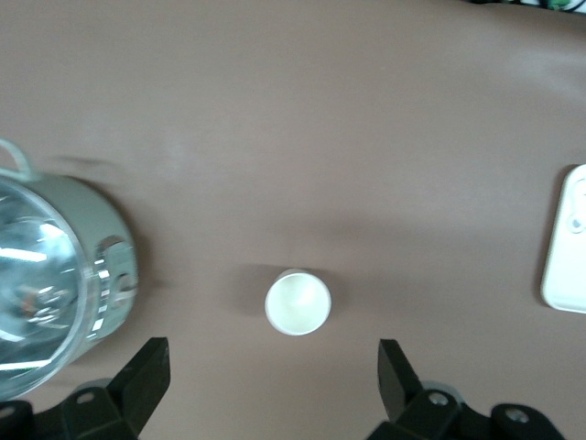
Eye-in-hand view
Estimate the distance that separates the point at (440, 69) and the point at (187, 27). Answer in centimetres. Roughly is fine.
~36 cm.
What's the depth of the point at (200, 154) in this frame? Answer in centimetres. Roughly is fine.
~49 cm.
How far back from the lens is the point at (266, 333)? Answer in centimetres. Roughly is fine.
~52 cm.
